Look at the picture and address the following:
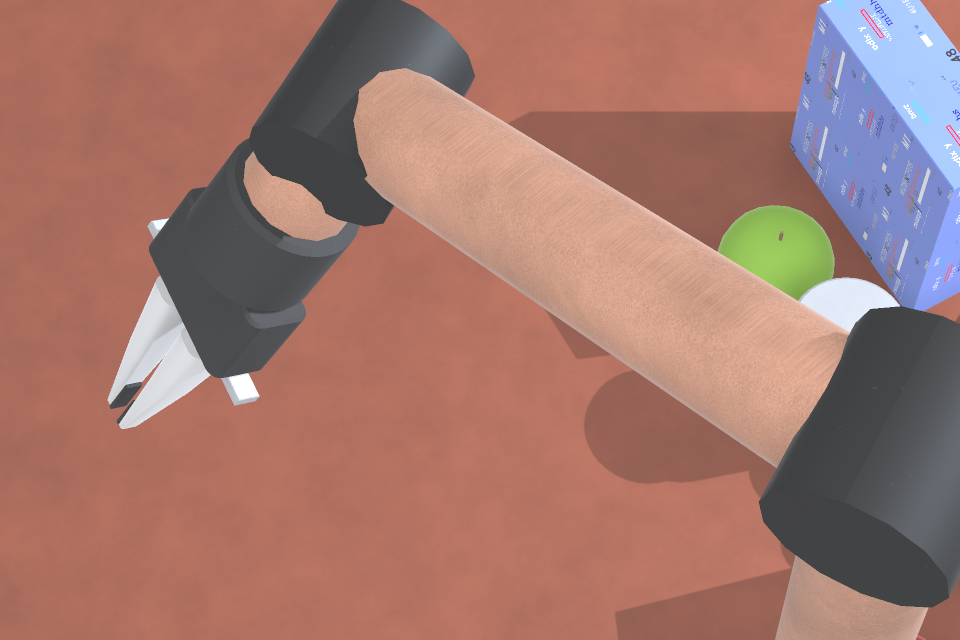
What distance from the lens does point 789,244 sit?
1.771 meters

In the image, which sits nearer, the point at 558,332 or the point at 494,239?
the point at 494,239

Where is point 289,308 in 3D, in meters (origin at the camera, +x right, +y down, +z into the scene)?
(-0.096, -0.006, 1.288)

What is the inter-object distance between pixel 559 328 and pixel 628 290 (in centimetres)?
81.3

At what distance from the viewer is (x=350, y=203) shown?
1.199 m

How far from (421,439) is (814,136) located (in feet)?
1.170

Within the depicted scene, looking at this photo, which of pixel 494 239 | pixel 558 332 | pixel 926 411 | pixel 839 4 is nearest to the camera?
pixel 926 411

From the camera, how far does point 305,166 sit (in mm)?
1189

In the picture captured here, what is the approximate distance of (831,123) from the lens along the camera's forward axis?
70.55 inches

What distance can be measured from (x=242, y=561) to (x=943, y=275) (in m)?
0.527

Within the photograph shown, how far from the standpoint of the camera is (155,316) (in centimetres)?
133.8

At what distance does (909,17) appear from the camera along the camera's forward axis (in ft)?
5.603

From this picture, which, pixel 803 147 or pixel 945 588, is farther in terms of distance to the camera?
pixel 803 147

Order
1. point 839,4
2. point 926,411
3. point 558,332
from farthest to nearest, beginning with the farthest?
point 558,332
point 839,4
point 926,411

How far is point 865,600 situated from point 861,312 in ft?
2.389

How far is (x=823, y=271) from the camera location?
70.08 inches

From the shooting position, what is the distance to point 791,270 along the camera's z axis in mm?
1768

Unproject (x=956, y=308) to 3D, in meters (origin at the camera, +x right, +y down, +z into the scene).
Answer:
(0.342, -0.008, 1.833)

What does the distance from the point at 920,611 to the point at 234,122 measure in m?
0.979

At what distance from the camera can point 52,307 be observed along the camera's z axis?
1.841 m

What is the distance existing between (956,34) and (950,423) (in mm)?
1071

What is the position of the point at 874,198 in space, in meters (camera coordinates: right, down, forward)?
(0.276, -0.085, 1.784)
